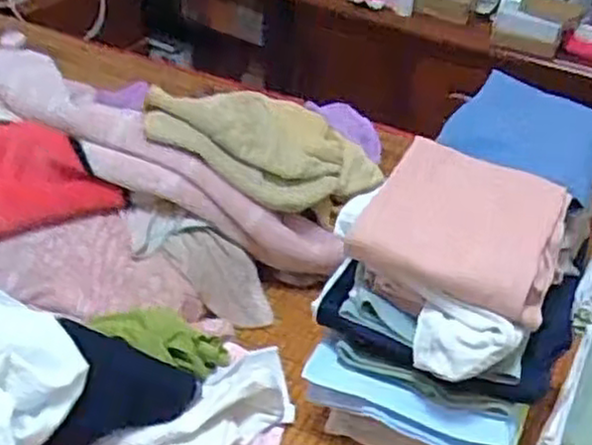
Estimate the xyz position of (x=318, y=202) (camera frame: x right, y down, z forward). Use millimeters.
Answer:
(36, -31, 1140)

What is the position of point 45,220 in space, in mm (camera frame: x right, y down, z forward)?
(-348, -2, 1063)

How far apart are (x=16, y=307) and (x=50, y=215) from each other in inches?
10.21

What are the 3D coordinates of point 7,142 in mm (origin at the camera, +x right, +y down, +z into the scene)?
(-407, -112, 1092)

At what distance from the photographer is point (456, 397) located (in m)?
0.81

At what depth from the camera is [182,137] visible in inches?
42.02

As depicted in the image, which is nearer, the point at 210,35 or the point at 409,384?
the point at 409,384

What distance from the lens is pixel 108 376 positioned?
82.6cm

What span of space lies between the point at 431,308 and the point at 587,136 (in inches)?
21.92

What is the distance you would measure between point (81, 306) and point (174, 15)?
157.5 centimetres

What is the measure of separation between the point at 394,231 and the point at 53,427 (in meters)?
0.41

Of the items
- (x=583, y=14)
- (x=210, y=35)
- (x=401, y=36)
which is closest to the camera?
(x=583, y=14)

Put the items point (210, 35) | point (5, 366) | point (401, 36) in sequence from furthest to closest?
point (210, 35)
point (401, 36)
point (5, 366)

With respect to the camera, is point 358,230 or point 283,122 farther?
point 283,122

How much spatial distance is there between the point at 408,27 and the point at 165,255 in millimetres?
1180

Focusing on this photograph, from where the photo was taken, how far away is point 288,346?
107.1 centimetres

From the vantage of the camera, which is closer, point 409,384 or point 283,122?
point 409,384

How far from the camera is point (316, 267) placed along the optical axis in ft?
3.74

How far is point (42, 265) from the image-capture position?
40.78 inches

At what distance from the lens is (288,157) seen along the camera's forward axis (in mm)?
1135

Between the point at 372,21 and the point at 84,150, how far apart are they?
1166 mm

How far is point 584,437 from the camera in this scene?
82.7 cm

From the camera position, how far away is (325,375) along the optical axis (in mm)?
844
